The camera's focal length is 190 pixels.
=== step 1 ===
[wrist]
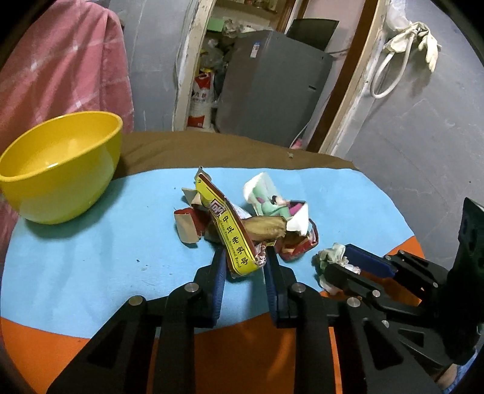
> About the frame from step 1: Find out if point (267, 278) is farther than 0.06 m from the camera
Yes
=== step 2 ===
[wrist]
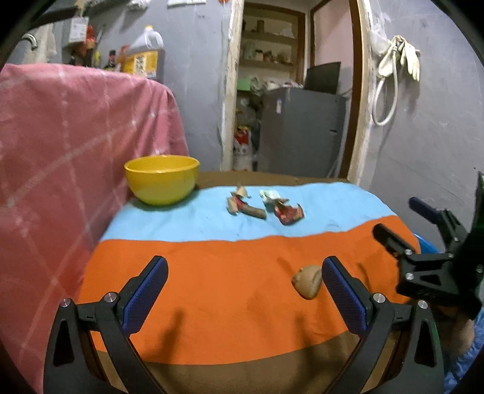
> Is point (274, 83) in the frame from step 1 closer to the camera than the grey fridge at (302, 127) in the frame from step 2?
Yes
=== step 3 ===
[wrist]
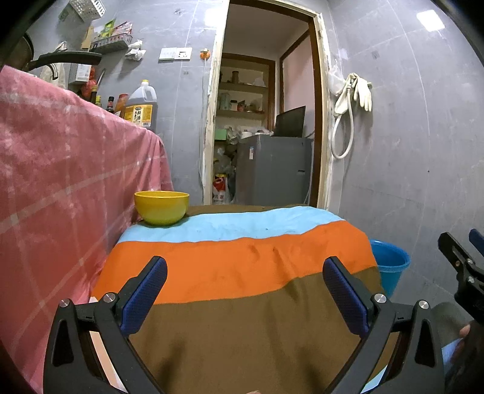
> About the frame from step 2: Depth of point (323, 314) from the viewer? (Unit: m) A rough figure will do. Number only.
0.14
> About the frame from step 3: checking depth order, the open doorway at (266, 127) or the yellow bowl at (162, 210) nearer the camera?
yellow bowl
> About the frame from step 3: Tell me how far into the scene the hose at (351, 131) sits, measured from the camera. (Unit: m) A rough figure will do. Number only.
0.88
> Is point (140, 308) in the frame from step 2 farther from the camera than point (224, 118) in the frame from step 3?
No
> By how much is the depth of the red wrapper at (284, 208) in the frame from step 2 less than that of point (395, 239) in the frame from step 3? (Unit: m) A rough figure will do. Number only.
0.37
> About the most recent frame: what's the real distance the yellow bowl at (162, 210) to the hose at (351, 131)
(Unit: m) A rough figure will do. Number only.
1.05
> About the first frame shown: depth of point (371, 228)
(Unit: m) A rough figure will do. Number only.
0.19
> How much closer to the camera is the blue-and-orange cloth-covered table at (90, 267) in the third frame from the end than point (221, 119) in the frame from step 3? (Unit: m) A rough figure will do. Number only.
1.97
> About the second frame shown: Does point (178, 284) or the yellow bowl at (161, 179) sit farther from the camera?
yellow bowl at (161, 179)
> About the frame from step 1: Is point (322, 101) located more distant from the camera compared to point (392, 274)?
Yes
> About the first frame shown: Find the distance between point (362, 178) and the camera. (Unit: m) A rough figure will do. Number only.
0.26
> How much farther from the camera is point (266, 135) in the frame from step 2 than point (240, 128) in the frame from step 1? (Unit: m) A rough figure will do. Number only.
0.34
